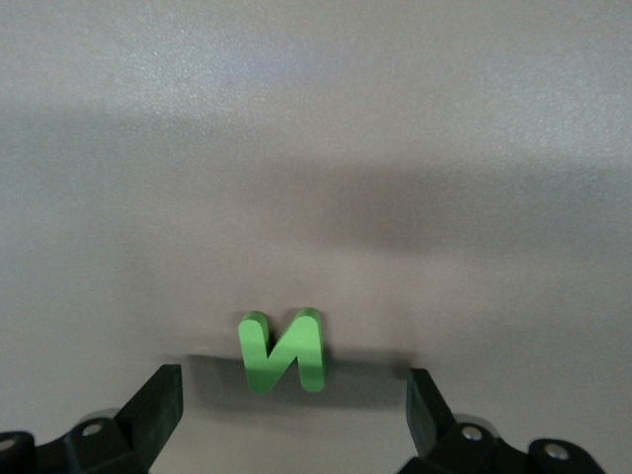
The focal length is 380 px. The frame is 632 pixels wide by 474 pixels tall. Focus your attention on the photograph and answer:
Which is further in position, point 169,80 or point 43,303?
point 43,303

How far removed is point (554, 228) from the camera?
131 millimetres

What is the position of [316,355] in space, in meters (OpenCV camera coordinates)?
(-0.001, 0.042, 0.141)

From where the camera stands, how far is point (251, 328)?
5.51 inches

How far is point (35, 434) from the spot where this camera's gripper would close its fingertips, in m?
0.118

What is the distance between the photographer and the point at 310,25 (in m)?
0.119

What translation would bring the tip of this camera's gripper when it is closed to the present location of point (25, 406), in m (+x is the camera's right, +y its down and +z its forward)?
(-0.117, 0.009, 0.001)

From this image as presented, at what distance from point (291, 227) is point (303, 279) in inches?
0.79

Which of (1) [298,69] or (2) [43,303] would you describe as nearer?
(1) [298,69]

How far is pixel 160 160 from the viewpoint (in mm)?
133

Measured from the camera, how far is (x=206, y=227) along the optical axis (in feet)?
0.455

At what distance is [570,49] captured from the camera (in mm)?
116

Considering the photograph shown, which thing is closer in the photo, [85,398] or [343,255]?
[343,255]

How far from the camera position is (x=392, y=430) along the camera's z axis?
0.514 ft

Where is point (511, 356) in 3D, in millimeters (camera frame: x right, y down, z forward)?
(73, 44, 145)

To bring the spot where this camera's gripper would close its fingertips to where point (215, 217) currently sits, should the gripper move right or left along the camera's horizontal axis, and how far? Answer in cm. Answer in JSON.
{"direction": "left", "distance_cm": 2.7}

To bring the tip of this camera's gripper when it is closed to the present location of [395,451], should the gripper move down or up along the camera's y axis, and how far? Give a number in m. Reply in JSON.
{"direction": "down", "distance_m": 0.026}

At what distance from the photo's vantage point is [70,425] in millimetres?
166

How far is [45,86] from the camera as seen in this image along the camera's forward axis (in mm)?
129

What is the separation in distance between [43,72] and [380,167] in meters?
0.118

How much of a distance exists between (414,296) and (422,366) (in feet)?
0.097

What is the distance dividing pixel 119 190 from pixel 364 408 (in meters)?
0.126

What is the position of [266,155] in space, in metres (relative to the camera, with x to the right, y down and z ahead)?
(-0.018, -0.029, 0.131)

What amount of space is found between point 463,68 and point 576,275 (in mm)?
82

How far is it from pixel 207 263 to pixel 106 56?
7.7 cm
